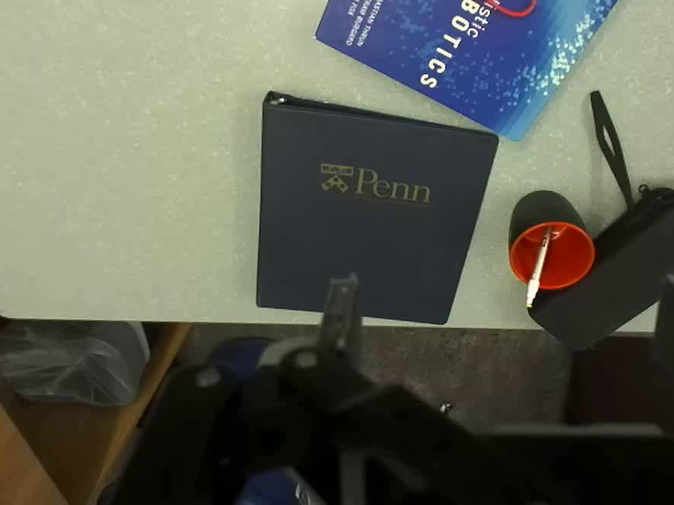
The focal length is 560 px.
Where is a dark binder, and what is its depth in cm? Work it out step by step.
Position in the image: (374, 177)
Edge pixels: (261, 198), (470, 237)
Size in pixels = sqrt((470 - 261)**2 + (237 - 198)**2) = 213 px
Real size ~ 25.9 cm
Depth = focal length * real size / size in pixels = 560 * 25.9 / 213 = 68.1 cm
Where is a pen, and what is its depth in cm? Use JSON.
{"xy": [547, 234], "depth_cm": 63.1}
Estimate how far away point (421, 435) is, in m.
0.086
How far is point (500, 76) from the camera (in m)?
0.555
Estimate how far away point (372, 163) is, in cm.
64.1
